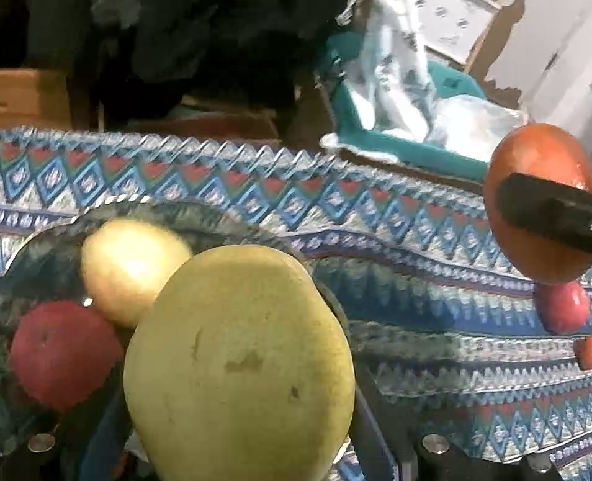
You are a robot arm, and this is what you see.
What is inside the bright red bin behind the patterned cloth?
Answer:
The bin is teal, not red; it holds plastic bags.
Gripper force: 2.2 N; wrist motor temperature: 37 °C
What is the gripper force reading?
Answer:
2.2 N
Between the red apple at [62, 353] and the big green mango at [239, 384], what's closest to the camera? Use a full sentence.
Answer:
Between the red apple at [62, 353] and the big green mango at [239, 384], the lens is nearest to the big green mango.
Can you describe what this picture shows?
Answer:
A gripper's view of a large yellow-green fruit close up, with other round produce in a dark dish and on a patterned cloth, and a bin of plastic bags behind.
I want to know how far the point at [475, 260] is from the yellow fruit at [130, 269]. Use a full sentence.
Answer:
The yellow fruit at [130, 269] lies at a distance from the point at [475, 260] of about 13.6 inches.
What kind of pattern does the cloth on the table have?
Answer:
Rows of diamonds and zigzag bands
